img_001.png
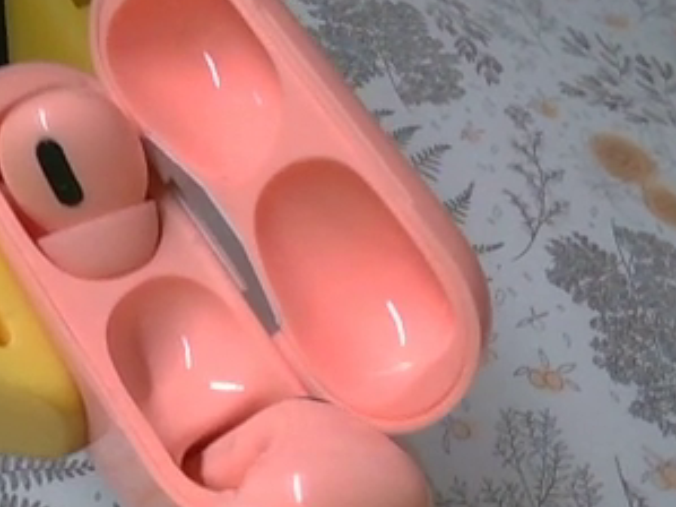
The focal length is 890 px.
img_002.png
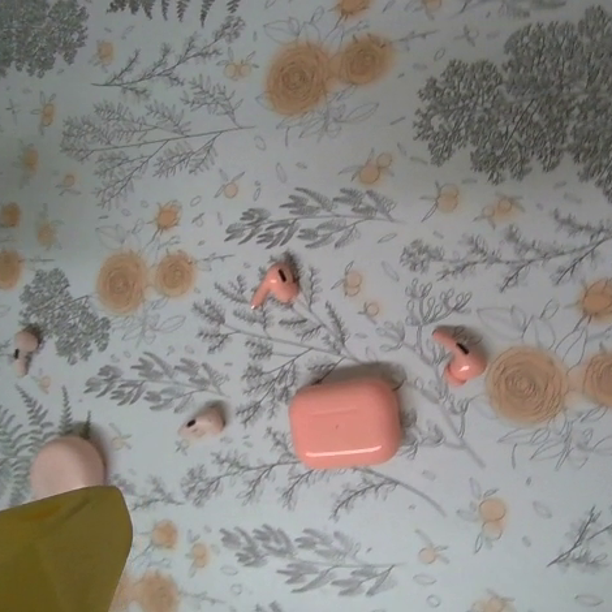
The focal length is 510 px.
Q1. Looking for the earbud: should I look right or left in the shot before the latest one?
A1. left

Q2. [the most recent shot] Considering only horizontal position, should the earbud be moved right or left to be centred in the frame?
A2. left

